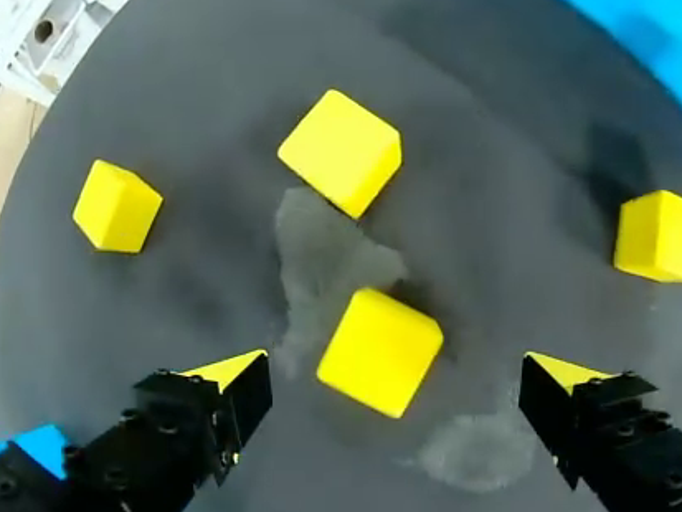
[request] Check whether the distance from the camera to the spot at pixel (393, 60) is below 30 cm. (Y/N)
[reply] Y
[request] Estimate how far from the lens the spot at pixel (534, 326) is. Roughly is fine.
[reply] approximately 12 cm
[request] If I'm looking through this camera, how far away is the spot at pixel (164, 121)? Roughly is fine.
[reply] approximately 16 cm
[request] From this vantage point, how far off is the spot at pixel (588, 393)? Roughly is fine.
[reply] approximately 6 cm
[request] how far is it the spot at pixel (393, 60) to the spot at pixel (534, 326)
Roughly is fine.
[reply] approximately 13 cm
